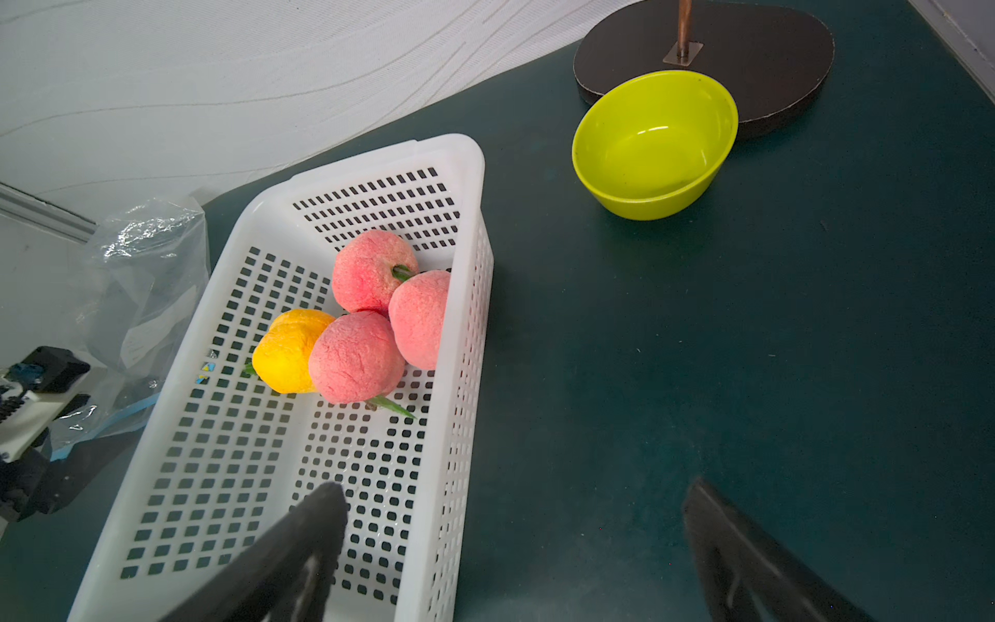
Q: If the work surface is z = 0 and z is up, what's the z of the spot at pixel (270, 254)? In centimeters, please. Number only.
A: 7.6
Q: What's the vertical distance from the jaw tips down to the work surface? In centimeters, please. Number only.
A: 16.7
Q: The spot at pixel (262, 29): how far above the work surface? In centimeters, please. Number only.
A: 14.4
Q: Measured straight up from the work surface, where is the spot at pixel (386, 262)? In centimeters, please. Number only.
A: 5.7
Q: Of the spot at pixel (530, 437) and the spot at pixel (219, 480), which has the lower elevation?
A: spot at pixel (530, 437)
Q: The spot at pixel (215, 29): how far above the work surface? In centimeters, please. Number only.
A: 16.5
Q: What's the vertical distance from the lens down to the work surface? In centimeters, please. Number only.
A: 26.7
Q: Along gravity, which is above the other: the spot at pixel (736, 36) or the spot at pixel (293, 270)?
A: spot at pixel (293, 270)
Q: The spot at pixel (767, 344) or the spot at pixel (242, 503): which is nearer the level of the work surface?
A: spot at pixel (767, 344)
